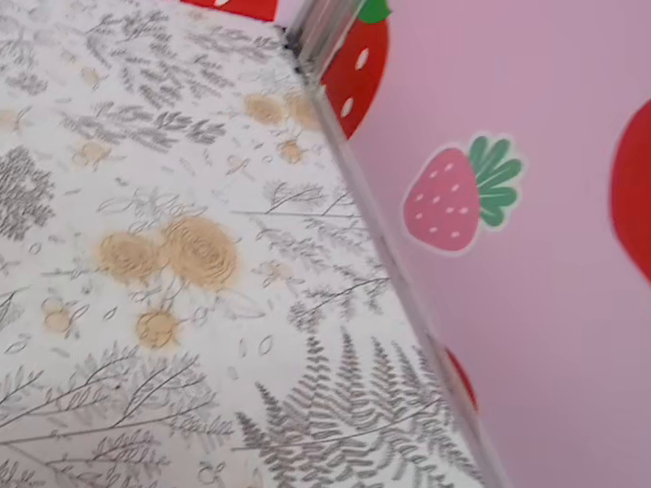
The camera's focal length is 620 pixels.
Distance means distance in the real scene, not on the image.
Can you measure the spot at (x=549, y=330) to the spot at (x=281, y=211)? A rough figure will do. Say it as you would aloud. Sixteen centimetres.
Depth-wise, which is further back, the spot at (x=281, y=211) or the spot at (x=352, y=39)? The spot at (x=352, y=39).
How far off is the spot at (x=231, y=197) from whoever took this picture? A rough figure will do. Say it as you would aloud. Thirty-six centimetres.
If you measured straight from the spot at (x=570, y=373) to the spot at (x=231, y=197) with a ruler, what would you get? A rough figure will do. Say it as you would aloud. Twenty centimetres.
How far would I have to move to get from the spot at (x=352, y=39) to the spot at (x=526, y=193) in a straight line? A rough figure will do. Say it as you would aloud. Twenty-one centimetres.
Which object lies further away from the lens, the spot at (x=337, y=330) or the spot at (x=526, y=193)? The spot at (x=526, y=193).
